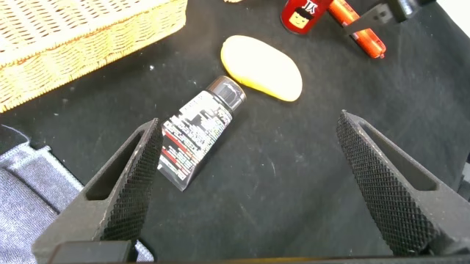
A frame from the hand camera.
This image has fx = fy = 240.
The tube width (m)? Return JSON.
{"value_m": 0.053}
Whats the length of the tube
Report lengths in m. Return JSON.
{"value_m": 0.130}
